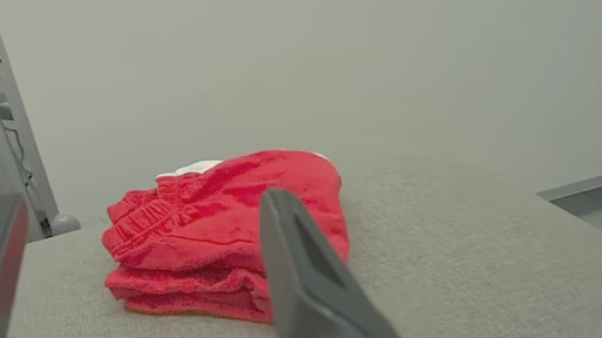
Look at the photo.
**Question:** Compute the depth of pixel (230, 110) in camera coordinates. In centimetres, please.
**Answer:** Roughly 78.4 centimetres from the viewpoint.

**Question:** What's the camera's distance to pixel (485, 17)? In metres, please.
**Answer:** About 0.852 metres.

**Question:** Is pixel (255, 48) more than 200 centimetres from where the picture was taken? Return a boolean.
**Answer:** false

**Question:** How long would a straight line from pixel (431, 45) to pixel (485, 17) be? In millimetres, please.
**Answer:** I get 80 millimetres.

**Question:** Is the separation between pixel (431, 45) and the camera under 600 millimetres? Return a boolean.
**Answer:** false

